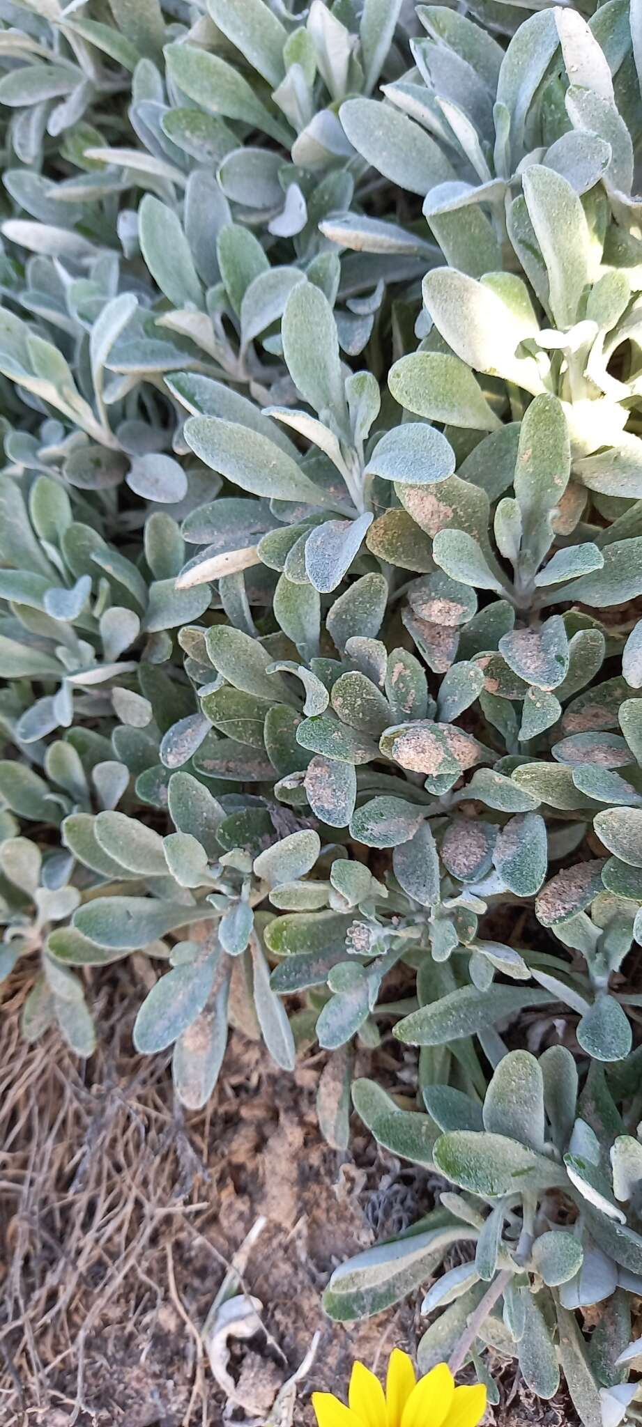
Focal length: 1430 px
Question: the depth at the plant stem at 478,1319?
Answer: 39.7 cm

Question: Can you tell how far the rosette of leaves at 320,476 is from the camera?
Answer: 45.2 cm

Question: What depth would a depth sensor at the camera report for point 364,727?
Answer: 42.9 cm

